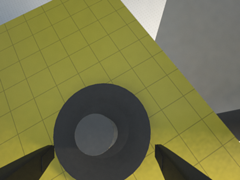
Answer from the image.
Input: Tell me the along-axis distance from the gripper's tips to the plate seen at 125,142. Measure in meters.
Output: 0.135 m
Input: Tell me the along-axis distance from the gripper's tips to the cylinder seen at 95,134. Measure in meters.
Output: 0.082 m
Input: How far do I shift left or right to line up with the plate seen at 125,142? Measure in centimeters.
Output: 2.4 cm right
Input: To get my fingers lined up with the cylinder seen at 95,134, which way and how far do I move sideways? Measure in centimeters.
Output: 2.1 cm left
